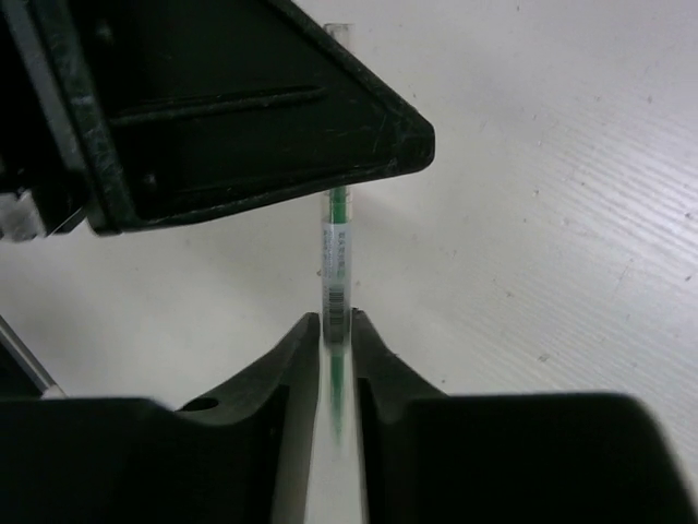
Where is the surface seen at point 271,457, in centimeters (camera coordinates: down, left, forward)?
(2.7, 1.1, 6.1)

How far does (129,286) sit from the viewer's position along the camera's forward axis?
31.8cm

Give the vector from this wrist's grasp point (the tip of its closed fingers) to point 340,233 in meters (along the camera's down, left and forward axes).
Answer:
(-0.029, -0.002, -0.016)

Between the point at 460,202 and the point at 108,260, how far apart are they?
0.265 metres

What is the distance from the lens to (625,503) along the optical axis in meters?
0.028

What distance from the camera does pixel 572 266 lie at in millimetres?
206

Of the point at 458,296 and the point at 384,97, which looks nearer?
the point at 384,97

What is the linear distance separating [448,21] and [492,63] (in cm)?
3.6

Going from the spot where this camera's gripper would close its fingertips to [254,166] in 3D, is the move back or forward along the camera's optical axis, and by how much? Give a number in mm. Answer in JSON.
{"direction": "back", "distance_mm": 42}

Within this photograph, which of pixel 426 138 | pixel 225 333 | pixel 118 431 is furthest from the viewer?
pixel 225 333

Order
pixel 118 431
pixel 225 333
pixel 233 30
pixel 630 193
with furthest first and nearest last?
pixel 225 333, pixel 630 193, pixel 233 30, pixel 118 431

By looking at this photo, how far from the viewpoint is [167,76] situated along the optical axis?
0.093 m

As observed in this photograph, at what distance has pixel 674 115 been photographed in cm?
19.2

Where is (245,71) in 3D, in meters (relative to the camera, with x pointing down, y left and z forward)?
(-0.044, 0.024, 0.098)

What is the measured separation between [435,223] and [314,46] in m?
0.145

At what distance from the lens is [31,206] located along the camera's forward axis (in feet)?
0.255

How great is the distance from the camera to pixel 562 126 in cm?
21.0

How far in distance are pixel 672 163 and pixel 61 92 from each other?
8.99 inches

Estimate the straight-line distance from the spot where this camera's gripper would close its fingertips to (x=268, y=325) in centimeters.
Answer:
13.0

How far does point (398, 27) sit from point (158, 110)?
0.645 ft

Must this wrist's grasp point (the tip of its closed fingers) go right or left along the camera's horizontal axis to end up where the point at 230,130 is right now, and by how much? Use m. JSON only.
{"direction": "left", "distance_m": 0.023}

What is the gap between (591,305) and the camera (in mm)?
201

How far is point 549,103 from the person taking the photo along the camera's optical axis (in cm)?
21.3

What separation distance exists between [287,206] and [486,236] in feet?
0.398

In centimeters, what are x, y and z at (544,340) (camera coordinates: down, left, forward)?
(3.6, -9.4, 20.9)

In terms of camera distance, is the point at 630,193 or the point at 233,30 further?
the point at 630,193

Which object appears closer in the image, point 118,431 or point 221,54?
point 118,431
